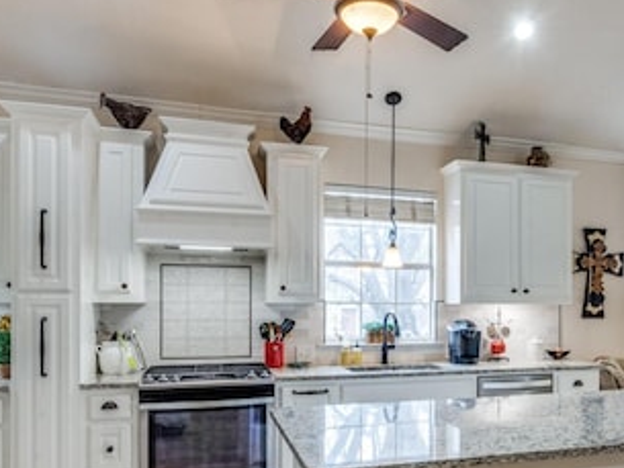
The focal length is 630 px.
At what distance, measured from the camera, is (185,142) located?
440 cm

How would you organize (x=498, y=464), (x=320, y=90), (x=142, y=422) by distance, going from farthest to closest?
(x=320, y=90), (x=142, y=422), (x=498, y=464)

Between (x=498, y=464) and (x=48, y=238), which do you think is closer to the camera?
(x=498, y=464)

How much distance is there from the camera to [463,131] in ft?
16.8

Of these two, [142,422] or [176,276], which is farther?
[176,276]

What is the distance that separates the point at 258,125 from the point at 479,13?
6.05ft

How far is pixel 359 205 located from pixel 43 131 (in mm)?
2130

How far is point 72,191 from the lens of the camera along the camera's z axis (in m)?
4.09

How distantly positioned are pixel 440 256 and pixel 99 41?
2.77 metres

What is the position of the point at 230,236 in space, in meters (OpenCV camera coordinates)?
(-0.50, 0.03, 4.36)

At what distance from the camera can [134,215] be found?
442 centimetres

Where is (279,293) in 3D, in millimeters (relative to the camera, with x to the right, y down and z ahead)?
(-202, 426, 4523)

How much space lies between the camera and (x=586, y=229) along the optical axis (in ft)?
17.3

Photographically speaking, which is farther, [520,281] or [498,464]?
[520,281]

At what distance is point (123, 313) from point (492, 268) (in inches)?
106

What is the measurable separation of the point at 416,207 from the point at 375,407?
270cm

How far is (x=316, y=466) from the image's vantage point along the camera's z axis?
1.79 meters

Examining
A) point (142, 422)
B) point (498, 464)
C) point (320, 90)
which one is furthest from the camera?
point (320, 90)

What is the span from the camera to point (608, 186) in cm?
536

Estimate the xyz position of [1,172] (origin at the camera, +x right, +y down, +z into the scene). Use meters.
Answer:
(-1.80, -0.34, 4.28)

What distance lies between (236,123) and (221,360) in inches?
68.3

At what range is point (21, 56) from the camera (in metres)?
4.48

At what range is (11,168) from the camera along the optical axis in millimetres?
4070
